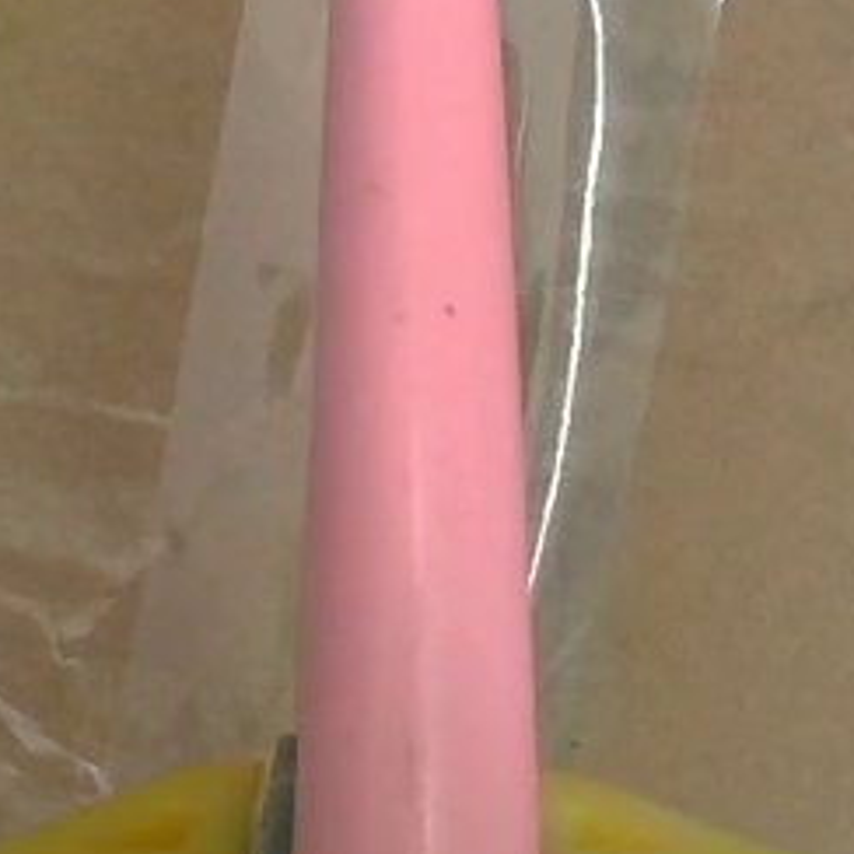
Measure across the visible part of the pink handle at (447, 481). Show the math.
Physical size ≈ 1.1 cm
Edge pixels: (313, 481), (523, 481)
Size in pixels = 523 − 313 = 210 px
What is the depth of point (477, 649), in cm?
6.8
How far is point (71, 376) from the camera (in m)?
0.13
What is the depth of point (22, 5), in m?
0.13
